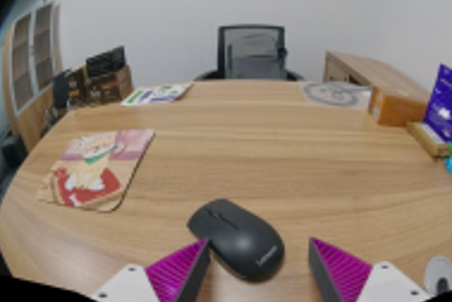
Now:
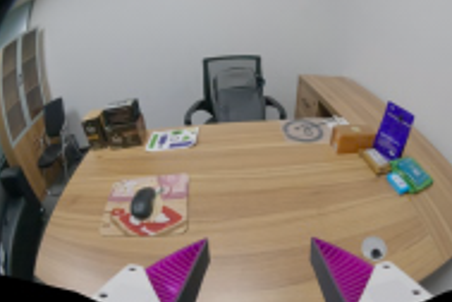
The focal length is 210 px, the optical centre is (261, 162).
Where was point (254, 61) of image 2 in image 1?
[277, 31]
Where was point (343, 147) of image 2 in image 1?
[386, 115]
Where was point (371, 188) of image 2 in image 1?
[430, 175]
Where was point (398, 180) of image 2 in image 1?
out of view
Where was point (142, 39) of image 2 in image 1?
[157, 10]
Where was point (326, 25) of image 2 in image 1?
[357, 5]
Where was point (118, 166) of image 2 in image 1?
[86, 122]
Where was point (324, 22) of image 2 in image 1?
[355, 3]
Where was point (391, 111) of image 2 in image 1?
[444, 76]
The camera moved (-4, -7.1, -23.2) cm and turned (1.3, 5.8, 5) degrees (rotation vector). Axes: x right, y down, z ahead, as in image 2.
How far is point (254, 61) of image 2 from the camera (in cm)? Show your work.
In image 1: (277, 31)
Lens distortion: too large to triangulate
Estimated depth ~ 138.4 cm
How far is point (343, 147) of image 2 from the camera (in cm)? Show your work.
In image 1: (386, 115)
Lens distortion: too large to triangulate
Estimated depth ~ 67.1 cm
